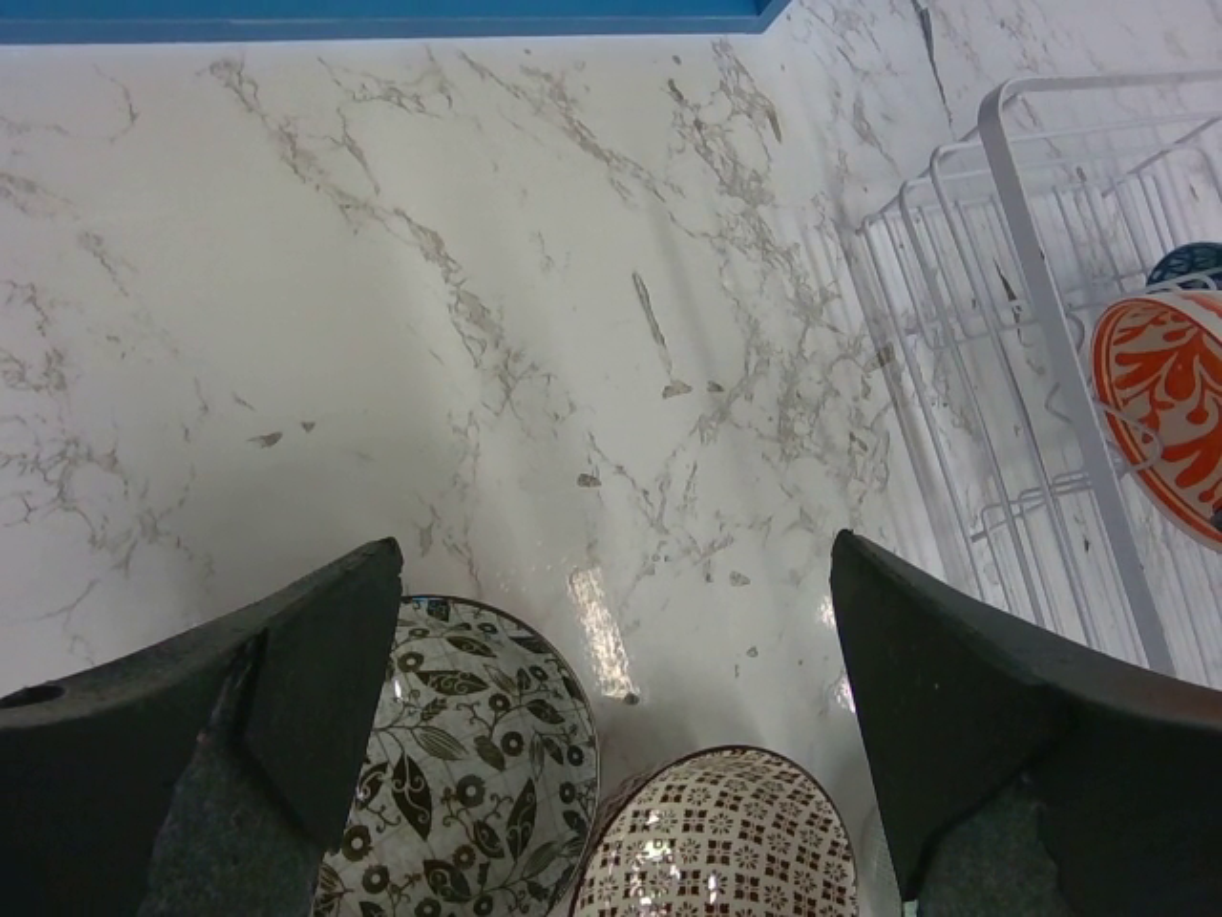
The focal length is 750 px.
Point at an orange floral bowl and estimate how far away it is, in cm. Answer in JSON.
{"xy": [1156, 344], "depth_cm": 29.6}
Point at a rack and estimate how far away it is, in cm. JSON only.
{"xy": [1051, 167], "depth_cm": 48.5}
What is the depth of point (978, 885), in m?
0.088
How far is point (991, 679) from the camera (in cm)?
8.4
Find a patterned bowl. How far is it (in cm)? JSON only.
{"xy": [732, 831], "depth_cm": 25.3}
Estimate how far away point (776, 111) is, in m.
0.396
